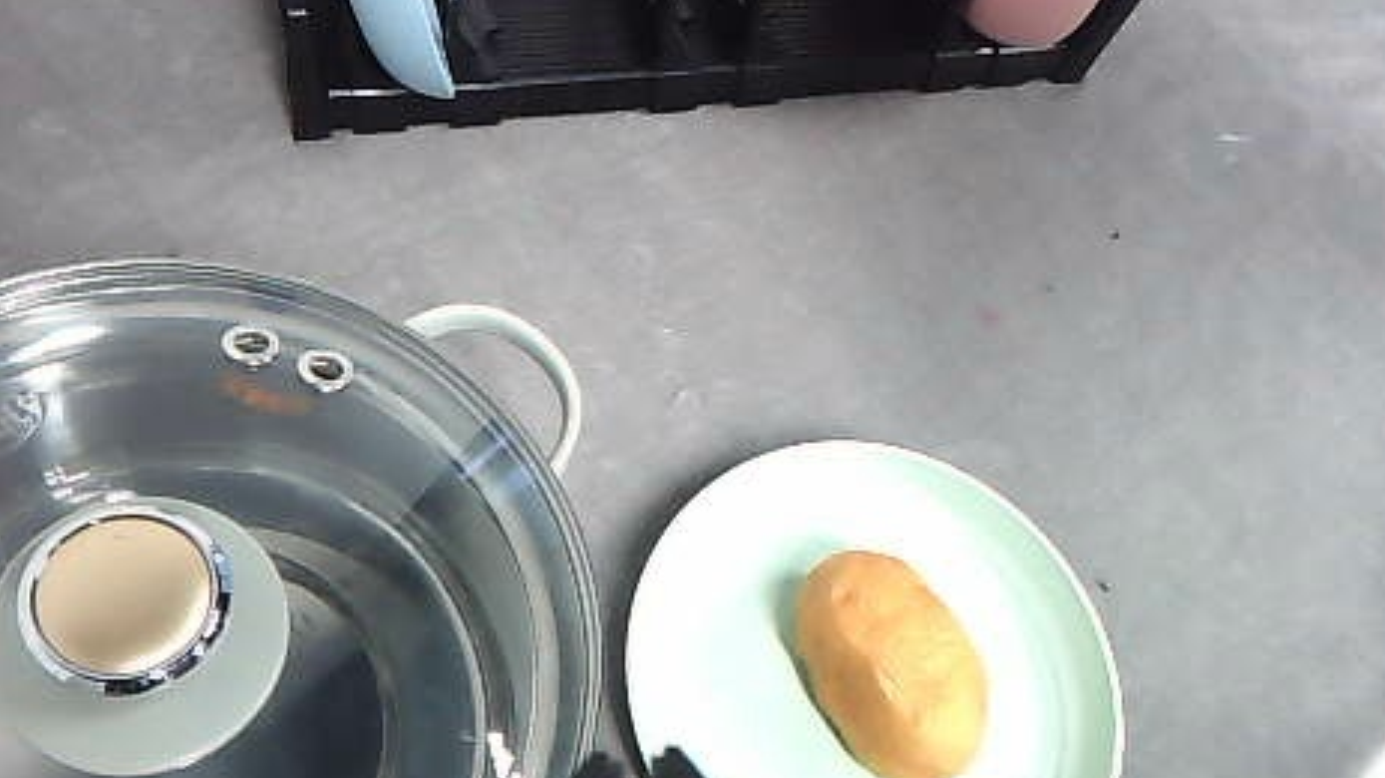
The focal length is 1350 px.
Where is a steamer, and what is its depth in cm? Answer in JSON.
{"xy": [109, 707], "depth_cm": 32.5}
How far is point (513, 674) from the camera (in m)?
0.449
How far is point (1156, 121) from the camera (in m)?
0.729
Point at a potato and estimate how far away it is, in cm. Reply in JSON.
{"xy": [886, 668], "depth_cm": 51.0}
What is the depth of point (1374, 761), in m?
0.593
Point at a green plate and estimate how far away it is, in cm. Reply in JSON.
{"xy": [707, 641], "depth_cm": 55.1}
